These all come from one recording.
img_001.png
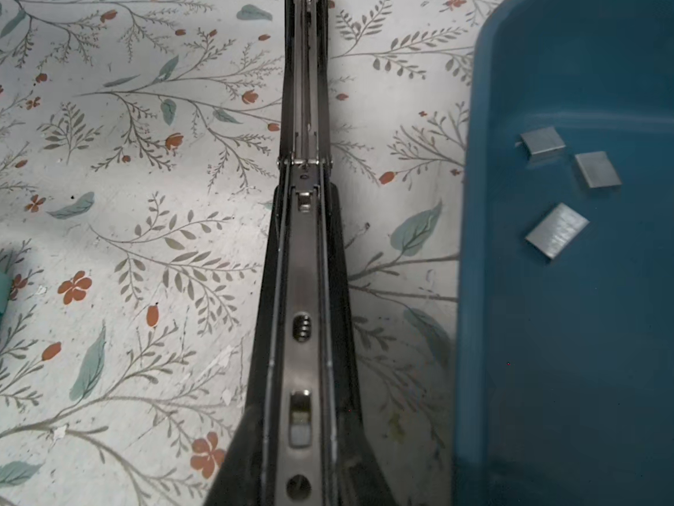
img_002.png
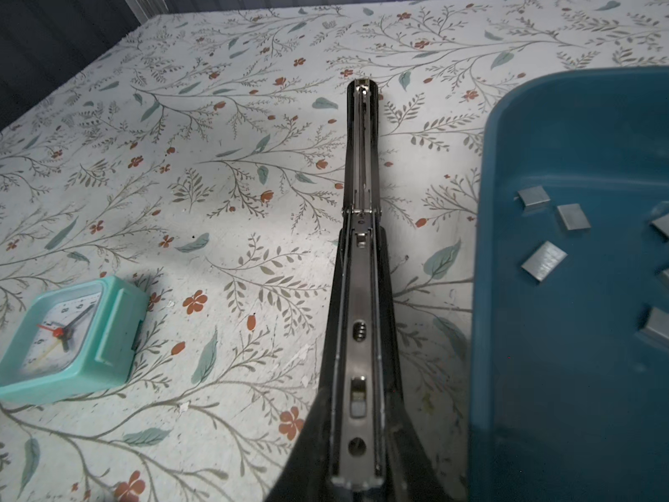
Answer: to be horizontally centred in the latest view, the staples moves left.
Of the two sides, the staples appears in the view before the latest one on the right.
